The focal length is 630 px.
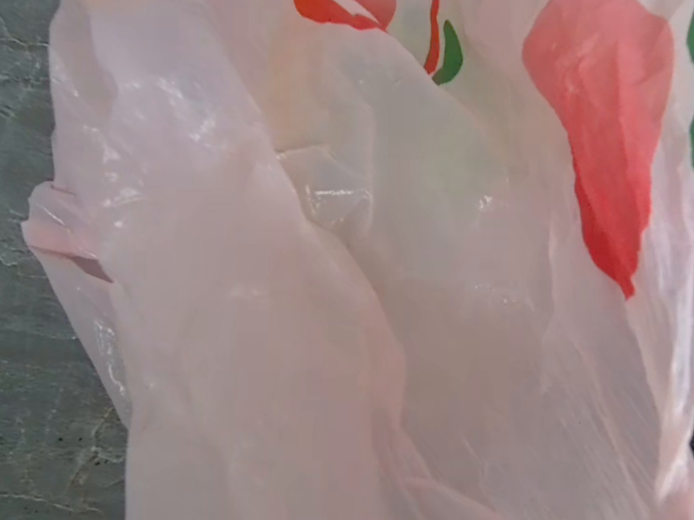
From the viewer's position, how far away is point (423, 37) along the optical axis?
0.473ft

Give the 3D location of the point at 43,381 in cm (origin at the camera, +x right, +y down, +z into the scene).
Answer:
(-8.5, 3.4, 20.6)

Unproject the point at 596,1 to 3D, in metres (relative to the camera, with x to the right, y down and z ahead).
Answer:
(0.041, -0.039, 0.099)

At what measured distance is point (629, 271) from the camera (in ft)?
0.260

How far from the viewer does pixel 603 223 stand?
84mm

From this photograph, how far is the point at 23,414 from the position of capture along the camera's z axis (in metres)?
0.202

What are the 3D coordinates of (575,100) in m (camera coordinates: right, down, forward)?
(0.036, -0.023, 0.094)

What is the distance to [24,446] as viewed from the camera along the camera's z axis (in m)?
0.199

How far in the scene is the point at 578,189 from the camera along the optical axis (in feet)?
0.295

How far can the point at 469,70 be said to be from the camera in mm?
130

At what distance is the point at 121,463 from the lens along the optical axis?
0.203 m

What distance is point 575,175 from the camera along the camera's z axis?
0.091m

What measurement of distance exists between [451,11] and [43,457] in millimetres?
160
